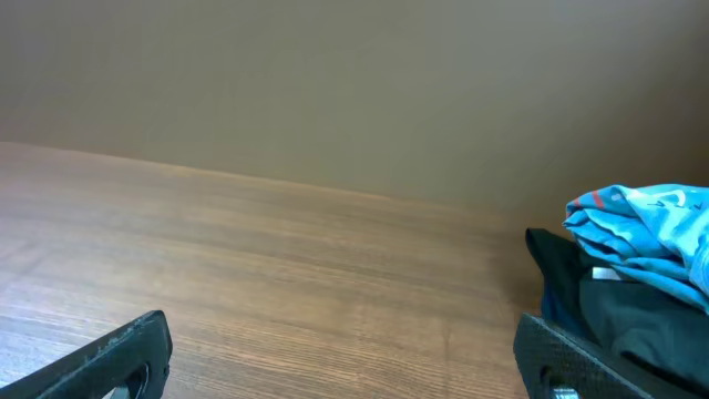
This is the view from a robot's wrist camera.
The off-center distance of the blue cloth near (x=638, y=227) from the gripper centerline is 25.8 centimetres right.
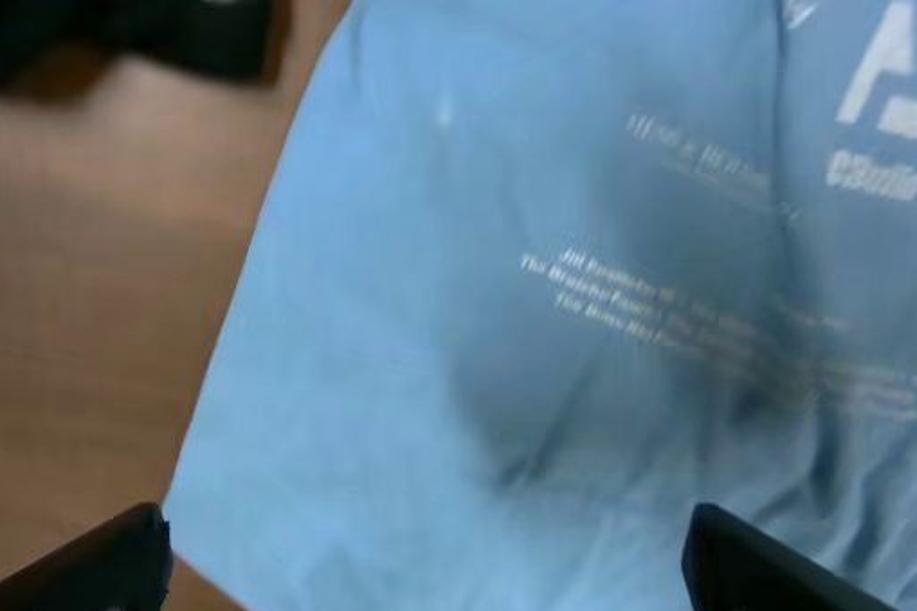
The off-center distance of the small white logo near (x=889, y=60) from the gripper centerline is 16.7 centimetres right.
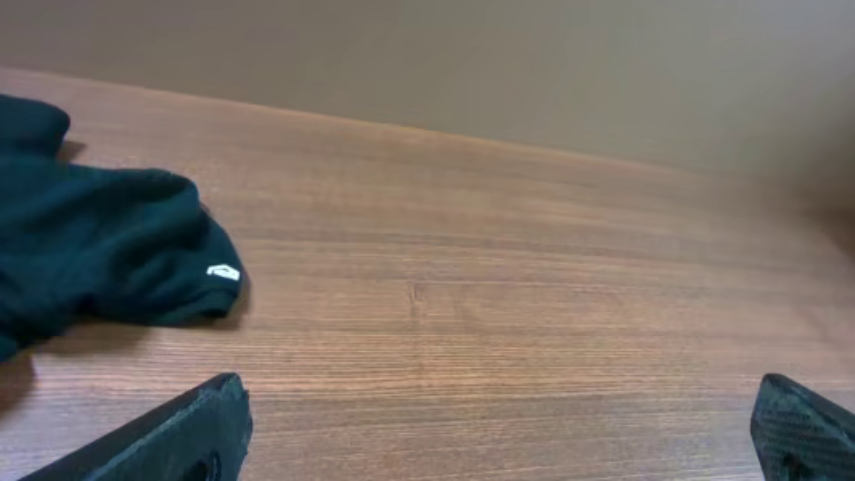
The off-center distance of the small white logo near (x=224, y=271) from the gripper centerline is 17.1 centimetres left.
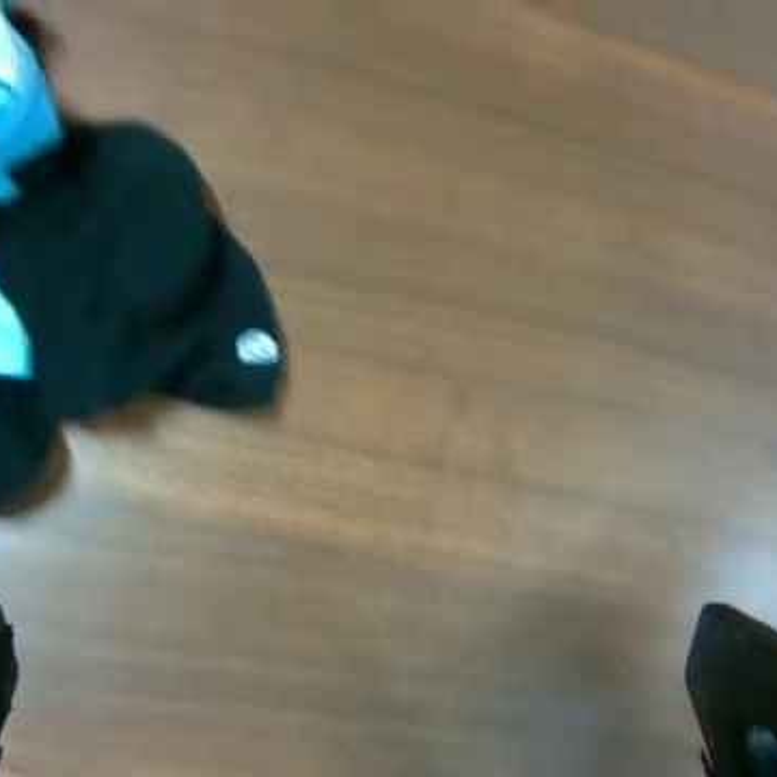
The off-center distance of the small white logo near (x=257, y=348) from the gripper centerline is 5.2 centimetres left.
